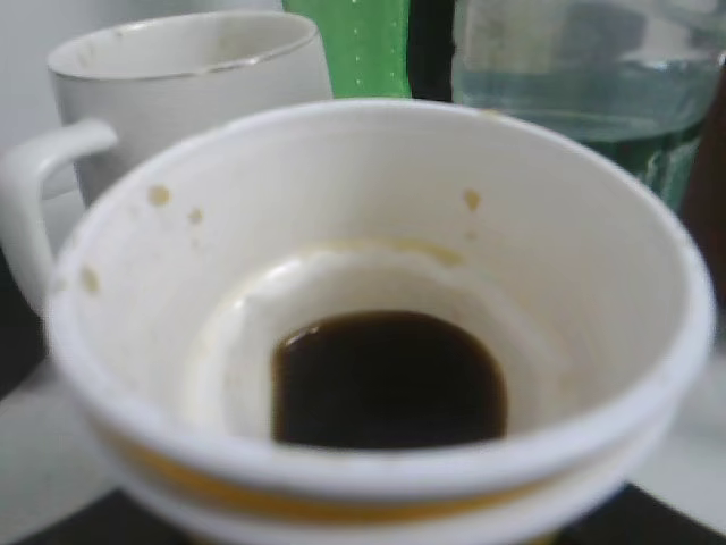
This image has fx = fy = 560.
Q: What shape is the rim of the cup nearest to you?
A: The rim of the nearest cup is round.
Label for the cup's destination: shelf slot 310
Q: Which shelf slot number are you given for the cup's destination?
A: The cup should go to shelf slot 310.
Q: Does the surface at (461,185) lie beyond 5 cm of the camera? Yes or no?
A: yes
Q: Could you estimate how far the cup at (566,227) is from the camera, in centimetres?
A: Its depth is about 9.1 cm.
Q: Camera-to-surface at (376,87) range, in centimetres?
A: It's 25.8 cm away.
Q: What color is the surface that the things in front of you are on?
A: The things are on a whitish or light grey surface.
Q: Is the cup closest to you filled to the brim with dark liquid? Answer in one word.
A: No
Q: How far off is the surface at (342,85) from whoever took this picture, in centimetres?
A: Looks like 25.2 cm.
